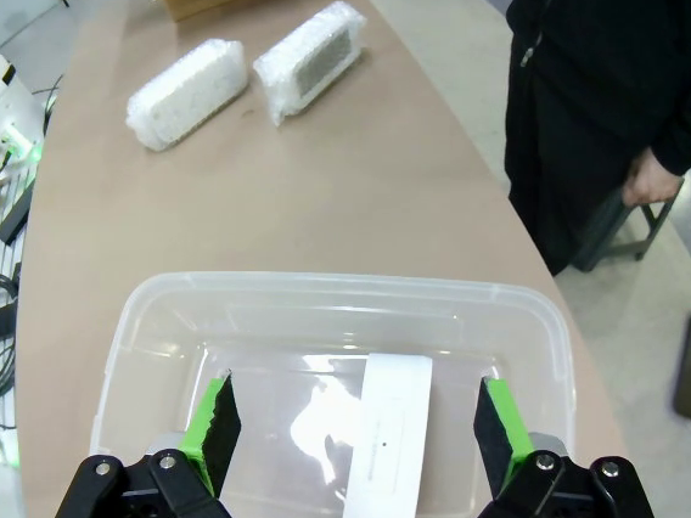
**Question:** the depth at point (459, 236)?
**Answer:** 42.8 centimeters

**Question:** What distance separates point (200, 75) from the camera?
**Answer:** 49.7 centimeters

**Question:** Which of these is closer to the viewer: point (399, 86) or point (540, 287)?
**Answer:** Point (540, 287)

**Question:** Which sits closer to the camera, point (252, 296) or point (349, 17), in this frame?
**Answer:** Point (252, 296)

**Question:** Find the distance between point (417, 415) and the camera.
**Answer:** 28.6 centimeters

